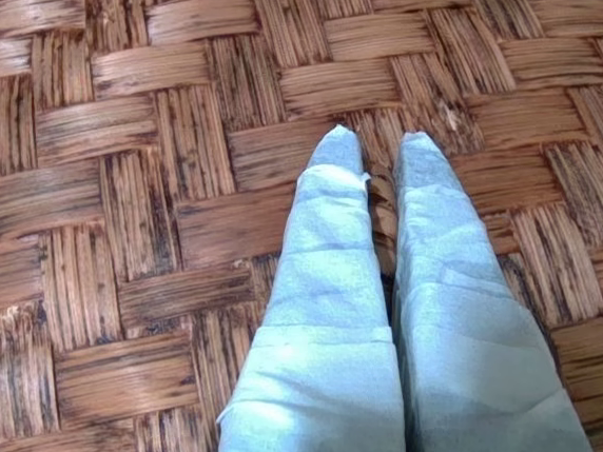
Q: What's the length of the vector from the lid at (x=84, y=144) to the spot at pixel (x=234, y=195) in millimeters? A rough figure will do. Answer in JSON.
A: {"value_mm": 34}
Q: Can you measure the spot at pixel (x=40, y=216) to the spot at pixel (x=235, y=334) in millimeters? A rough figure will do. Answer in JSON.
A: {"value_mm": 46}
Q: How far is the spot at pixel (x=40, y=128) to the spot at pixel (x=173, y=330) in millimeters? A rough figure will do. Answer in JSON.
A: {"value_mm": 53}
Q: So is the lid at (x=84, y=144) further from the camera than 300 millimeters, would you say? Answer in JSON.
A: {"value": false}
